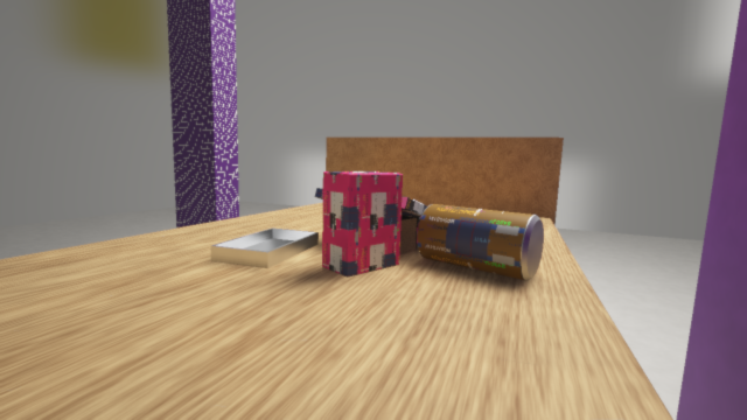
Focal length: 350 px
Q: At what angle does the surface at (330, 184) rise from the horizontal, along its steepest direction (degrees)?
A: Approximately 90 deg
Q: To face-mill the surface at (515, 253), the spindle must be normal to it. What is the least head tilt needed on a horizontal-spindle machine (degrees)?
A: Approximately 2 deg
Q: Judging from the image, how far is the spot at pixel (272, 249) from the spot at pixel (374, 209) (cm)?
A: Approximately 16 cm
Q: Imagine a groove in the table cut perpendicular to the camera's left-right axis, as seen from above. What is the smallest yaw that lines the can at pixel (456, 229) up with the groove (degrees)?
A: Approximately 51 deg
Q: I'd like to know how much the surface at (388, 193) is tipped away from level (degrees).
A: Approximately 90 deg
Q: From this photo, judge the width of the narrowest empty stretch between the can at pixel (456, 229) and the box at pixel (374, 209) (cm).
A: Approximately 2 cm
